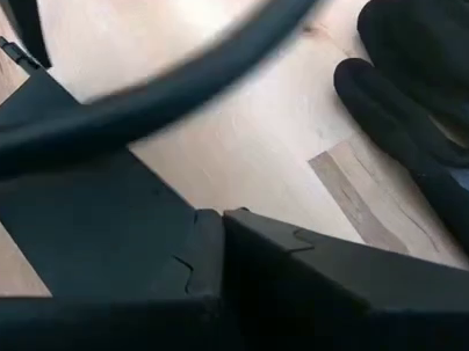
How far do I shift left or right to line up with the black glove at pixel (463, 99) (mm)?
Close to 91 millimetres right.
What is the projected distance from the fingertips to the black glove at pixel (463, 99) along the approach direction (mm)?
That'd be 40 millimetres.
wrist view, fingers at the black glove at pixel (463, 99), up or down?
Move the hand up.
